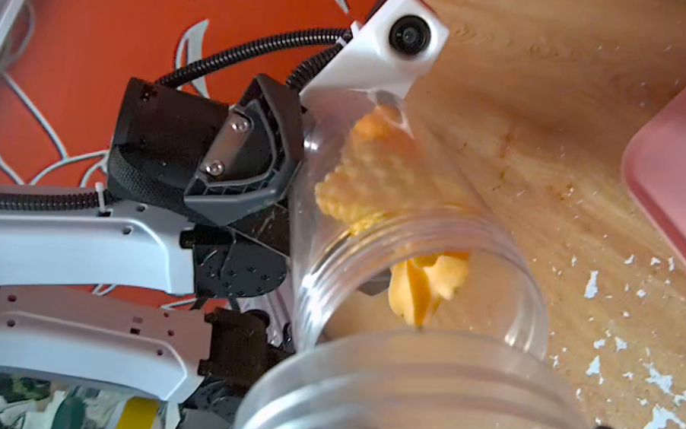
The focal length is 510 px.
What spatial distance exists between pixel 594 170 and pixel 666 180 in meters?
0.063

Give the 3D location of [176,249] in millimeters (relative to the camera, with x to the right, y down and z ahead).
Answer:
(-106, 19, 360)

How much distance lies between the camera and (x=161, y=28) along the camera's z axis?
2.261 ft

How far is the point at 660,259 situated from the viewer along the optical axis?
0.326 m

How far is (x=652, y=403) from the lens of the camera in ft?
1.001

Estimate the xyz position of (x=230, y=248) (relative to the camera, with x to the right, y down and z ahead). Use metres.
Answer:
(-0.071, 0.019, 0.357)

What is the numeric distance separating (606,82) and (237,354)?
0.415 meters

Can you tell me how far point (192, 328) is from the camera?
51.2 cm

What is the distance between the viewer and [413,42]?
24.7cm

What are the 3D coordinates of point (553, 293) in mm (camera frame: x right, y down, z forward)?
(167, 58, 388)

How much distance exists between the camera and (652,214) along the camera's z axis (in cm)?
32.7

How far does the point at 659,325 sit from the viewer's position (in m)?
0.315

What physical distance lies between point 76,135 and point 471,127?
0.513m

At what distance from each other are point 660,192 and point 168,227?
34.2 cm

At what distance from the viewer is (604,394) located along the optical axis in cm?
33.2

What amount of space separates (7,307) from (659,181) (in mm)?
492

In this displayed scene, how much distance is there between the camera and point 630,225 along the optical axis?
0.351 metres
